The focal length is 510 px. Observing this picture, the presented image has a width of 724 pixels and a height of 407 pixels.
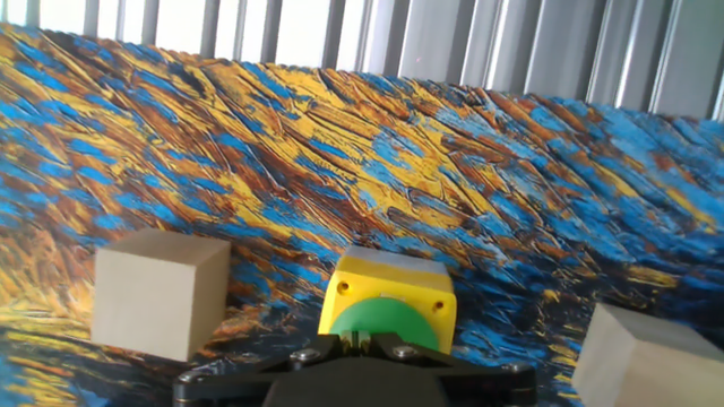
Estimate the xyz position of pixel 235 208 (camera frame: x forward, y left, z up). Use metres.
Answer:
(0.344, 0.087, -0.007)

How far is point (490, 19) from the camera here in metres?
0.317

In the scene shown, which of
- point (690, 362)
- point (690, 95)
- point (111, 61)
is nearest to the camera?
point (690, 362)

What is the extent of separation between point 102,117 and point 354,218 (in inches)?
7.14

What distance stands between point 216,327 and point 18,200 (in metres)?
0.166

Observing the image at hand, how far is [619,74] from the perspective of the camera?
12.42 inches

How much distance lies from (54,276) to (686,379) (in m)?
0.401

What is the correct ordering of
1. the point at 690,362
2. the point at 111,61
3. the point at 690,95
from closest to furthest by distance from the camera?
1. the point at 690,362
2. the point at 690,95
3. the point at 111,61

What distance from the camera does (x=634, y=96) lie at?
0.316 metres

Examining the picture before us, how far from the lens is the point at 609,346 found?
0.302 metres

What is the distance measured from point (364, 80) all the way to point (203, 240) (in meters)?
0.150

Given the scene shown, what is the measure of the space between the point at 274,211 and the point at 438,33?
157 mm

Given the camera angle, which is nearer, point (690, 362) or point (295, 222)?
point (690, 362)

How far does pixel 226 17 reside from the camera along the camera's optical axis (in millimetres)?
329

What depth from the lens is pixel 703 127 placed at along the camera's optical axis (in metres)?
0.313

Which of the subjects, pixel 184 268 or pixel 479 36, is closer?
pixel 184 268

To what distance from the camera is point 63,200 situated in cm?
35.2

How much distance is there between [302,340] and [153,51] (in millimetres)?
216

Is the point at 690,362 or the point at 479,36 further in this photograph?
the point at 479,36

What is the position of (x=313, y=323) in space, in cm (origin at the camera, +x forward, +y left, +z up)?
(35.0, 3.5, -8.6)

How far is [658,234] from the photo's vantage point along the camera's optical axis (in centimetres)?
32.3

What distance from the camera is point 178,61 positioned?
0.332 meters

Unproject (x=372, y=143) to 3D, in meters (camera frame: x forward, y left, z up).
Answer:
(0.330, -0.005, 0.036)
